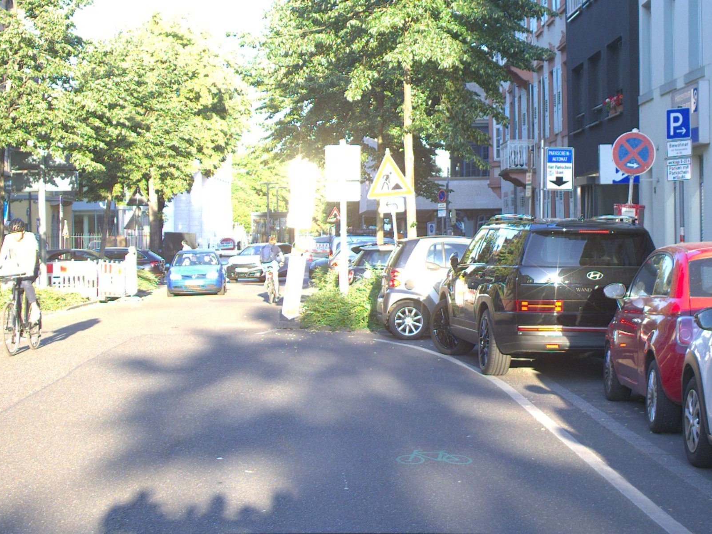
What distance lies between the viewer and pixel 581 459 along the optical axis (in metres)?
10.8

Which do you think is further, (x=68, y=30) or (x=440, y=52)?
(x=68, y=30)

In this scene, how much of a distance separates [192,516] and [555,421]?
16.8 feet

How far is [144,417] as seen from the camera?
1318 centimetres

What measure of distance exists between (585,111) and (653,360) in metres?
28.5

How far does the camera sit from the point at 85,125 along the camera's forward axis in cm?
3559

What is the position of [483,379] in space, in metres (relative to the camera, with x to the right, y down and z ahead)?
(1.38, 1.22, 16.60)

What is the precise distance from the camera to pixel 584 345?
15663 millimetres

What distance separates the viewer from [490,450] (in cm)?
1110

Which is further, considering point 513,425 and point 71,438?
point 513,425

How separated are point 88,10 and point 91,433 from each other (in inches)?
955

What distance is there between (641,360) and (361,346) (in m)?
8.57

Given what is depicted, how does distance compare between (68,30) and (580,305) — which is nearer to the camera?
(580,305)

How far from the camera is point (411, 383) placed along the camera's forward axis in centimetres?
1615

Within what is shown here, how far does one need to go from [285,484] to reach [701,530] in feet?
8.89

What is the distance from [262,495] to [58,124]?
29.2m

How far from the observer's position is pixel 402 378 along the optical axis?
16.6 m

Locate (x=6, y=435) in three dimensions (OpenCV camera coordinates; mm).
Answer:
(-2758, 1322, 12019)

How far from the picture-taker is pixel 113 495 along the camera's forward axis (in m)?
9.22

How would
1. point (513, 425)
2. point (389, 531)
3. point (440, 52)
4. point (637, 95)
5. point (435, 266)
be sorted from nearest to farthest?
point (389, 531)
point (513, 425)
point (435, 266)
point (440, 52)
point (637, 95)

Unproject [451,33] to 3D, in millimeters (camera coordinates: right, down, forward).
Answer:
(1701, -4139, 27171)

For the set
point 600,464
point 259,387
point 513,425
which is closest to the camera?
point 600,464

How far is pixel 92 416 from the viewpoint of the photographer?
13239 millimetres
